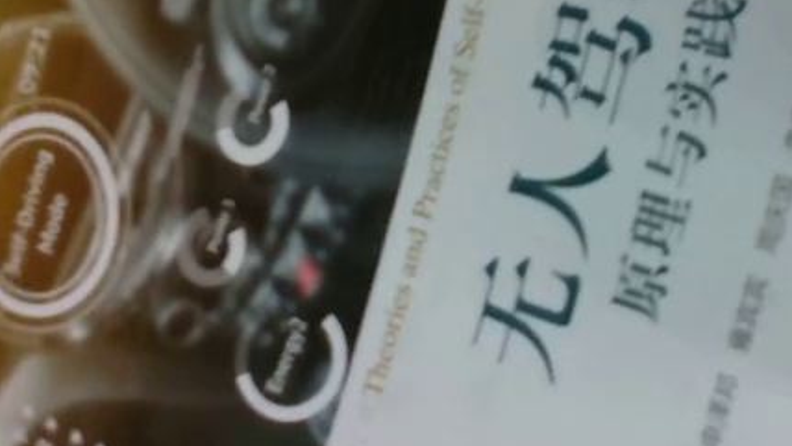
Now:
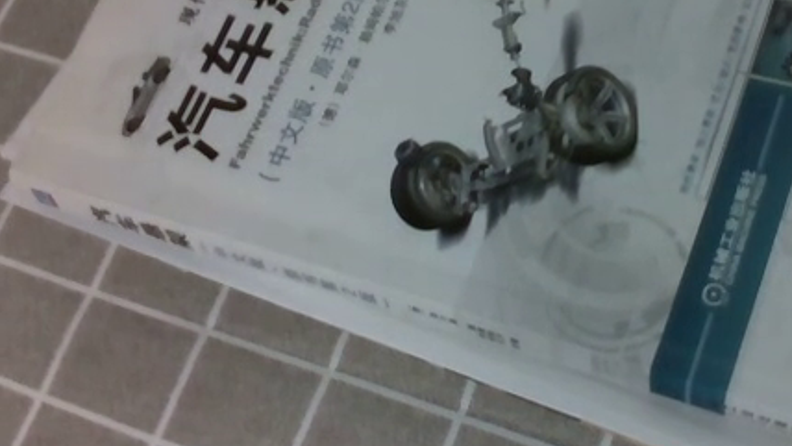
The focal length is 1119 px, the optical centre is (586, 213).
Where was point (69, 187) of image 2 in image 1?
out of view
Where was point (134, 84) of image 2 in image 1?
out of view
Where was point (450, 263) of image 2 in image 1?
out of view
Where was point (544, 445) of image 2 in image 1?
out of view
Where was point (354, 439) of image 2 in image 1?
out of view
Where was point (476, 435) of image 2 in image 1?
out of view
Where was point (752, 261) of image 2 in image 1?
out of view
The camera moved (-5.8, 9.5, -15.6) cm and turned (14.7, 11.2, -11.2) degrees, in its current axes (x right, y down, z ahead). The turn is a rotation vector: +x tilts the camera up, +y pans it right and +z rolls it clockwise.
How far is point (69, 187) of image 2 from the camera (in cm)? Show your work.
In image 1: out of view, so can't triangulate
Depth by eye ≈ 34.9 cm
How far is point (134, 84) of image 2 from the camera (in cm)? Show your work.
In image 1: out of view, so can't triangulate
Depth by eye ≈ 35.9 cm
